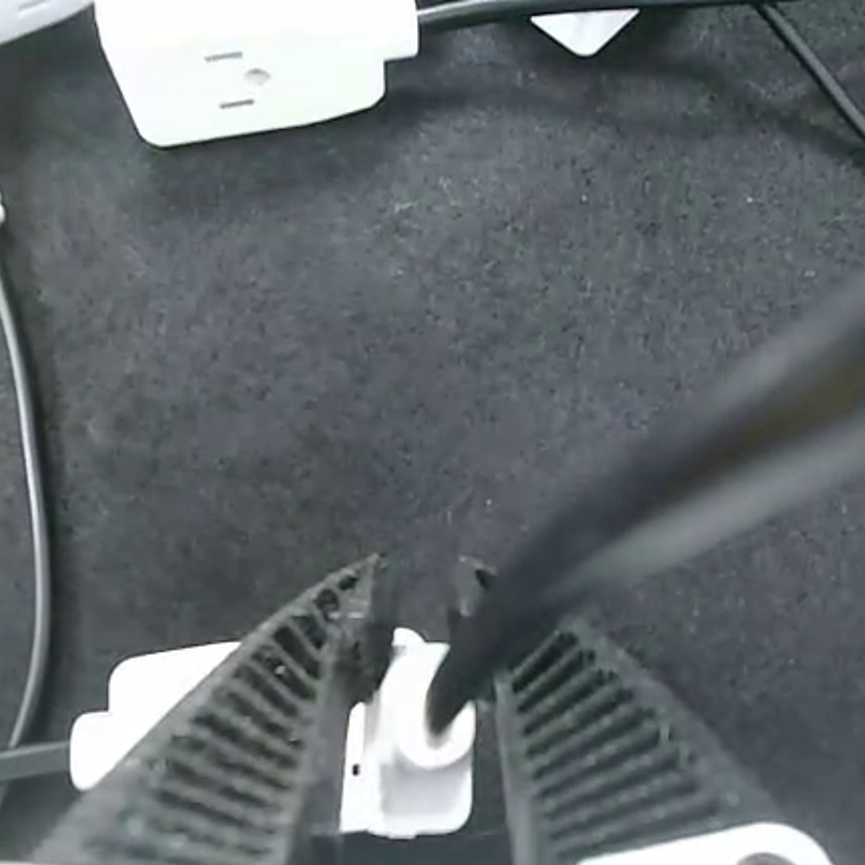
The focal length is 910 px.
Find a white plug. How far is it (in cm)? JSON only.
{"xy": [207, 69], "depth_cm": 16.4}
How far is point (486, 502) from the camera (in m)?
0.167
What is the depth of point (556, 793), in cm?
8.6
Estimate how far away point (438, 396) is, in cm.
17.1
